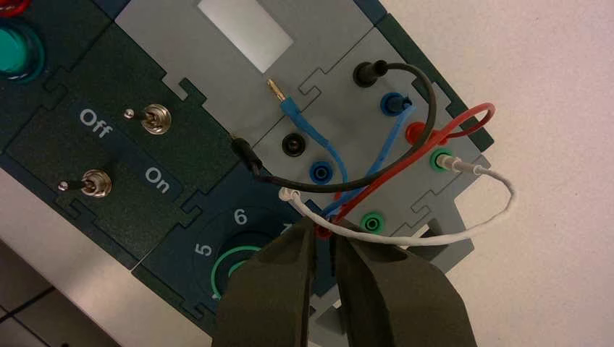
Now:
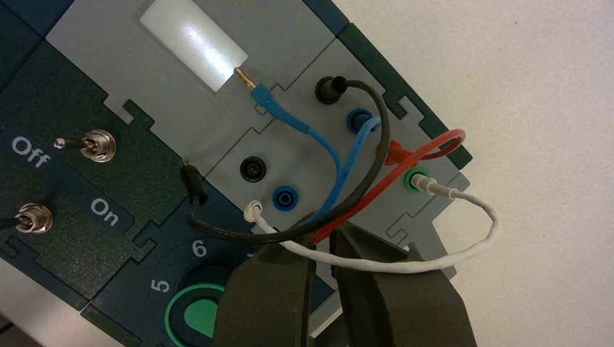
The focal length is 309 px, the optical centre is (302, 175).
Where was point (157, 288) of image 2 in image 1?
[200, 251]
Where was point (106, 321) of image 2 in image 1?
[154, 280]
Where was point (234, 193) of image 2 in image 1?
[275, 167]
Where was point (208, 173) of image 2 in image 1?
[253, 147]
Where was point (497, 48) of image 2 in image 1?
[517, 42]
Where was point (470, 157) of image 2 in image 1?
[491, 141]
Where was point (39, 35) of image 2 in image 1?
[109, 18]
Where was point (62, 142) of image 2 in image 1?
[131, 112]
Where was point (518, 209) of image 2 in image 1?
[530, 197]
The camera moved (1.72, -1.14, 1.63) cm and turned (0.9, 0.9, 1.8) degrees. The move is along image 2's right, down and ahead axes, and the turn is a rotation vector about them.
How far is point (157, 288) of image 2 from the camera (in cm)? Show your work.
In image 1: (200, 251)
Lens distortion: small
Without the rotation = (200, 251) rotated by (-0.9, -0.9, -1.8) degrees = (197, 260)
Parallax in x = 197 - 157 = 40 px
Pixels from centre = 197 - 302 = -105 px
Depth = (focal length × move right - pixels from centre × move ahead) / parallax = (309 × 1.72 - (-105) × 1.63) / 40 = (531.48 - (-171.15)) / 40 = 702.63 / 40 = 17.6 cm
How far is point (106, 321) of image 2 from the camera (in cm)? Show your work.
In image 1: (154, 280)
Lens distortion: small
Without the rotation = (154, 280) rotated by (-0.9, -0.9, -1.8) degrees = (151, 291)
Parallax in x = 151 - 106 = 45 px
Pixels from centre = 151 - 302 = -151 px
Depth = (focal length × move right - pixels from centre × move ahead) / parallax = (309 × 1.72 - (-151) × 1.63) / 45 = (531.48 - (-246.13)) / 45 = 777.61 / 45 = 17.3 cm
